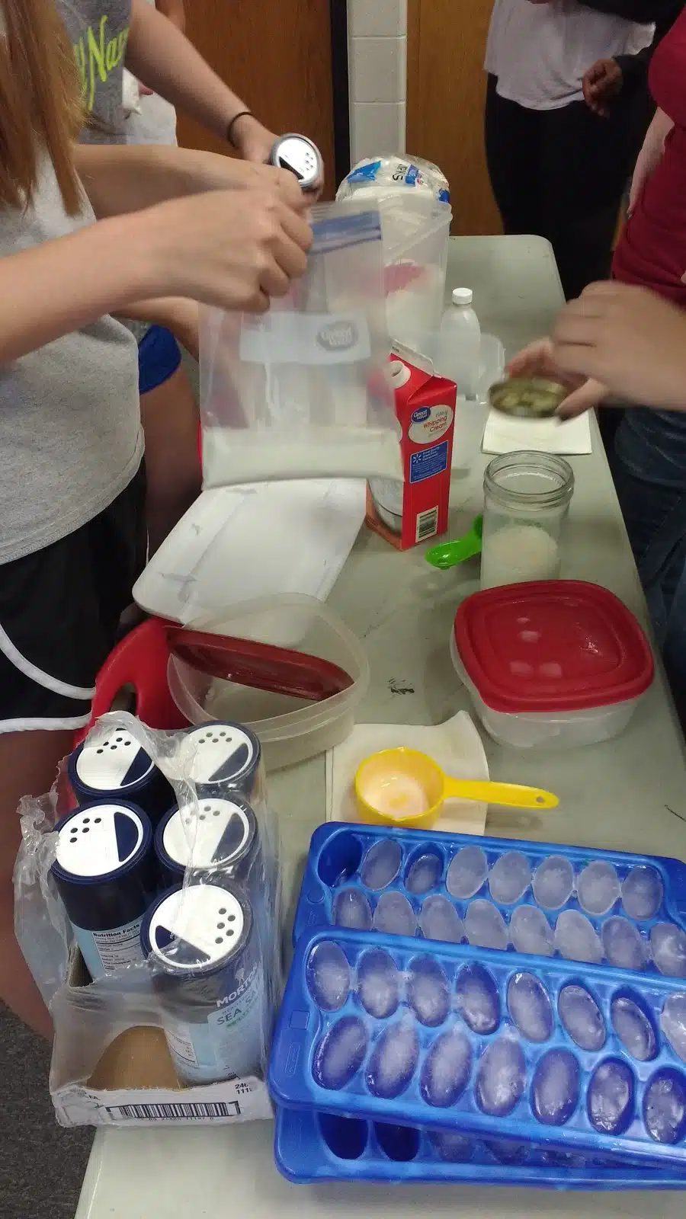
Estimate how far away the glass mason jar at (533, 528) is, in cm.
73.5
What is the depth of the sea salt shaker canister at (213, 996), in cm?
38.8
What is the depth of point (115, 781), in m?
0.460
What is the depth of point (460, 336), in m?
1.003
